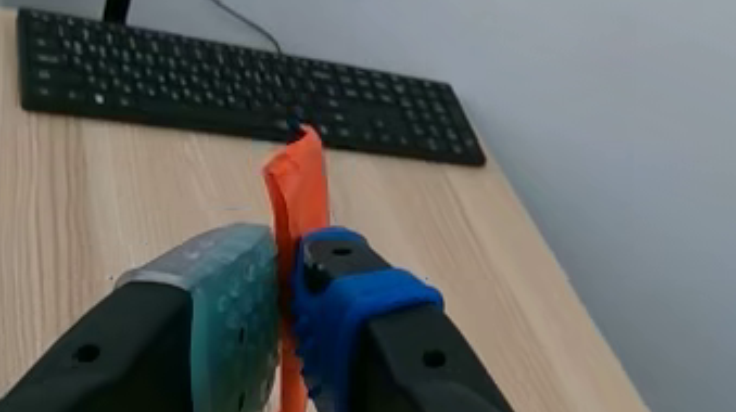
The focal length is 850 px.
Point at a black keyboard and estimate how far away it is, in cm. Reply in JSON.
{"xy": [92, 70], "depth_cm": 64.8}
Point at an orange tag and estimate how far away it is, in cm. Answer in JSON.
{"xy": [296, 178], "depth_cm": 12.6}
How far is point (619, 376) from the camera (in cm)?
65.7
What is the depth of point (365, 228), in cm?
66.7
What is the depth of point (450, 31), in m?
0.851
